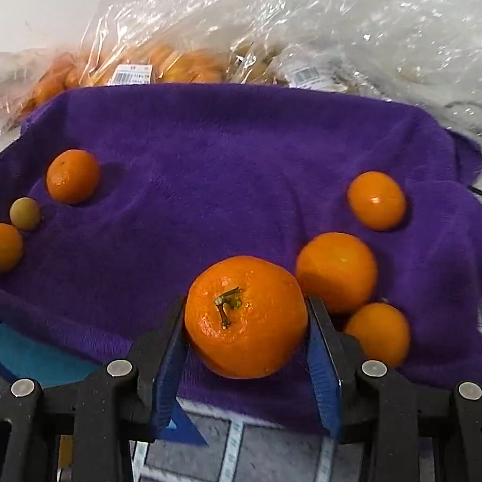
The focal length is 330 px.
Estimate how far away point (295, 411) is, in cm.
11.4
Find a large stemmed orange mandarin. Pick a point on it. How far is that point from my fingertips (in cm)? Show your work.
Where the fingertips would meet: pixel (249, 313), depth: about 12.9 cm
Large stemmed orange mandarin: pixel (246, 317), depth: about 9.6 cm
Forward = object depth - fingertip depth = 9.6 - 12.9 = -3.3 cm
Right of the fingertips: about -0.1 cm
Down from the fingertips: about -0.8 cm
Total distance = sqrt(forward^2 + right^2 + down^2) = sqrt((-3.3)^2 + (-0.1)^2 + (-0.8)^2) = 3.4 cm
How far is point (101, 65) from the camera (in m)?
0.313
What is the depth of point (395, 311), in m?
0.132
